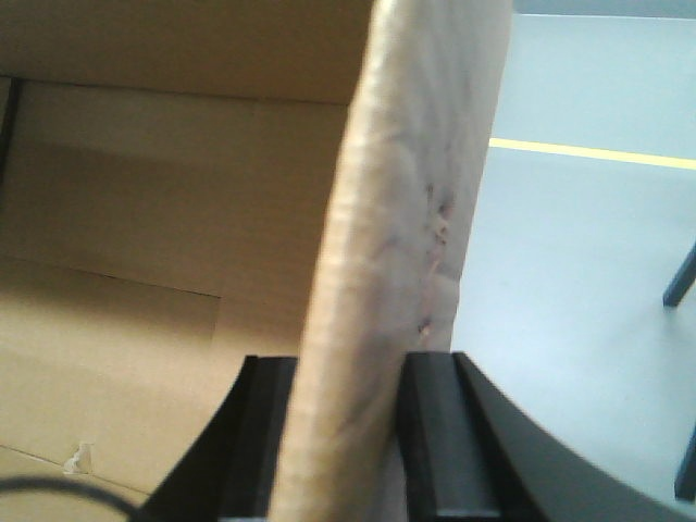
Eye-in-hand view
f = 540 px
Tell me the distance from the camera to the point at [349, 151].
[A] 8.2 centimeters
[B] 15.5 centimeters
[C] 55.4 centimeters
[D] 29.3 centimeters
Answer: [A] 8.2 centimeters
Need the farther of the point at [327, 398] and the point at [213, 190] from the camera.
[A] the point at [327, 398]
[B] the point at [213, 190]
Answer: [B] the point at [213, 190]
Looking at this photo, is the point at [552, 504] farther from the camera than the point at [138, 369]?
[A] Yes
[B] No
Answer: [B] No
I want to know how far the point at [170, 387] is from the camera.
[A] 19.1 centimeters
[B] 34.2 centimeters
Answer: [B] 34.2 centimeters
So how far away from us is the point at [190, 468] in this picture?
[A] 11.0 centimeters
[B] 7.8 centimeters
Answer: [B] 7.8 centimeters
